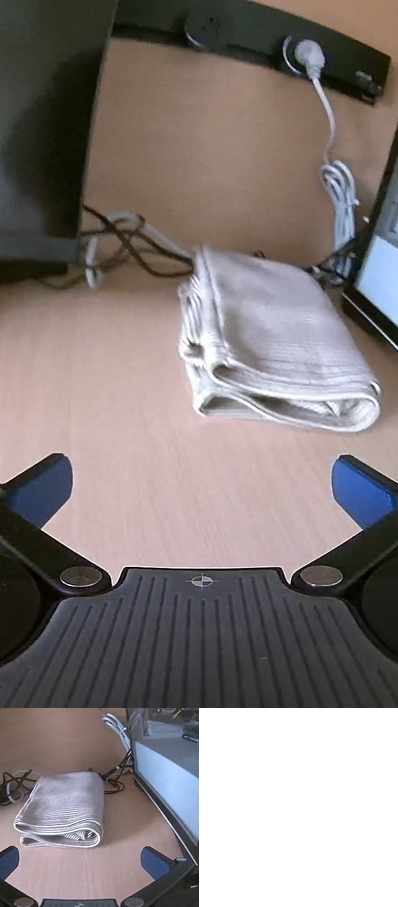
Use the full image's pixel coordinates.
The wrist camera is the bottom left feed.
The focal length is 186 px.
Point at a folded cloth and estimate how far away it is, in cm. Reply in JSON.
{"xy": [64, 809], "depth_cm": 33.1}
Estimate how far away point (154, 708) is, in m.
0.28
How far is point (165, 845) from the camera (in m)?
0.28
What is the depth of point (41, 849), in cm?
33.3
